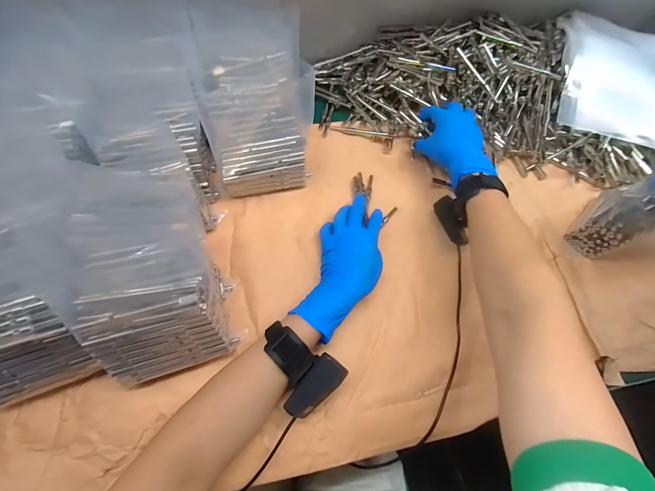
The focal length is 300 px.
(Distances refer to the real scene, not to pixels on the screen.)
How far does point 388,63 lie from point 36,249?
0.566 m

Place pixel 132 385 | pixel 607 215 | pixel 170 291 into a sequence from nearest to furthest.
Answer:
pixel 170 291 → pixel 132 385 → pixel 607 215

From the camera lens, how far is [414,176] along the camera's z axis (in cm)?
48.8

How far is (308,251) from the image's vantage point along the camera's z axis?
0.428m

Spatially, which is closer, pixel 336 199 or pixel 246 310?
pixel 246 310

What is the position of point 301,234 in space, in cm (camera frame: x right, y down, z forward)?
(-3.8, -1.6, 44.0)

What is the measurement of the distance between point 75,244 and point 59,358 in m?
0.114

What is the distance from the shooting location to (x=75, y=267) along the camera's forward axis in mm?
308

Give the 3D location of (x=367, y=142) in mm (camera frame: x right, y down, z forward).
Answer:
(67, -175, 515)

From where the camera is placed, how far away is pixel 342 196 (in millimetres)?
469

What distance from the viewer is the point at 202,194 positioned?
0.416m

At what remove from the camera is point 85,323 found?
0.944 feet

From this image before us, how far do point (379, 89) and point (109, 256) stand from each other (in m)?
0.492

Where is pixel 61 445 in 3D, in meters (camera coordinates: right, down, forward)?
(-0.278, 0.210, 0.317)

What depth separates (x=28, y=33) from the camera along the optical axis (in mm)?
368

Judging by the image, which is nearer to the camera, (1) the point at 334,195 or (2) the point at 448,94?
(1) the point at 334,195

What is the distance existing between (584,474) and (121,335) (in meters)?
0.365

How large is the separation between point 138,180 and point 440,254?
39.9 centimetres

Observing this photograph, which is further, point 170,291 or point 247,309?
point 247,309

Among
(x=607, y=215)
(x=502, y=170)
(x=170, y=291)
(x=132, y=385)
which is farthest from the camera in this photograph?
(x=502, y=170)

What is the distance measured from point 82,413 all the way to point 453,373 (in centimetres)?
41.6

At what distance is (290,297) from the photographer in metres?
0.401

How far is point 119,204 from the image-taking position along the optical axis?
0.328m
